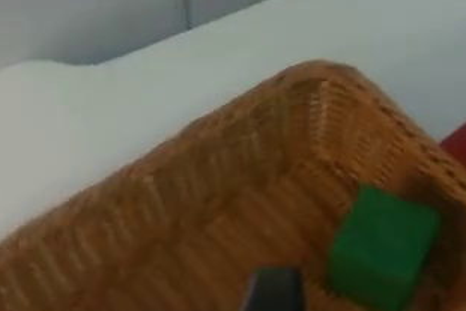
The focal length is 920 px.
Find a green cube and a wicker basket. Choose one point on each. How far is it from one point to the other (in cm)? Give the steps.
Green cube: pixel (385, 236), depth ≈ 51.1 cm
Wicker basket: pixel (152, 253), depth ≈ 56.1 cm
Difference in the image plane ≈ 13.5 cm
Depth difference = 56.1 - 51.1 = 5.0 cm
Total distance = sqrt(difference in the image plane^2 + depth difference^2) = sqrt(13.5^2 + 5.0^2) = 14.4 cm
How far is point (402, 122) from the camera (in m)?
0.557
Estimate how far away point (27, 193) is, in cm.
60.1
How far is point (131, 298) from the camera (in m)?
0.544
